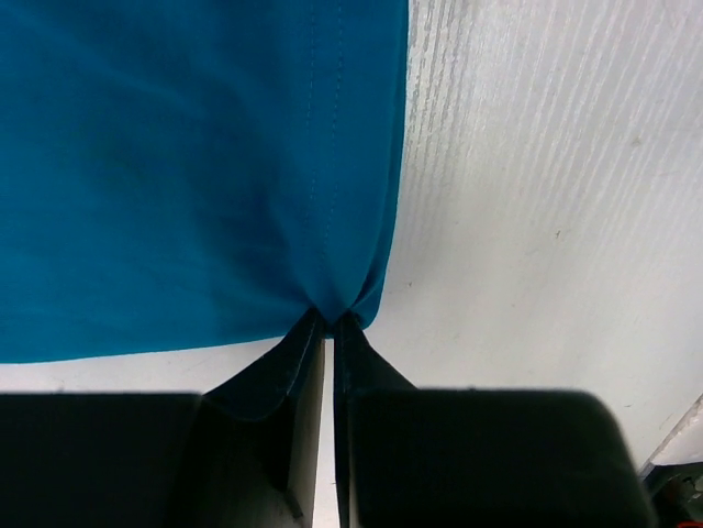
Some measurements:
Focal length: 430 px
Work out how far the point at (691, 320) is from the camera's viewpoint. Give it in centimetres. The z-distance from the camera to the point at (691, 320) is 18.5 cm.
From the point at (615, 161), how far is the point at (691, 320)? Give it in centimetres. The distance from the point at (615, 161) to the point at (691, 320) is 10.1 cm.
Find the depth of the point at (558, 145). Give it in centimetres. The point at (558, 145) appears at a camera distance of 12.8 cm.
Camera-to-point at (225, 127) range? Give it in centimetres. The point at (225, 127) is at a depth of 11.5 cm.
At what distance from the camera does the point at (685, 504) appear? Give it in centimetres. The distance from the camera to the point at (685, 504) is 31.3 cm.
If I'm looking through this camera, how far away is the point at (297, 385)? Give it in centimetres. The estimated depth of the point at (297, 385) from the camera is 8.4 cm.
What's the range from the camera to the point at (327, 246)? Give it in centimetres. The range from the camera to the point at (327, 246) is 13.6 cm.
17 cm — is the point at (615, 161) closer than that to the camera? Yes.
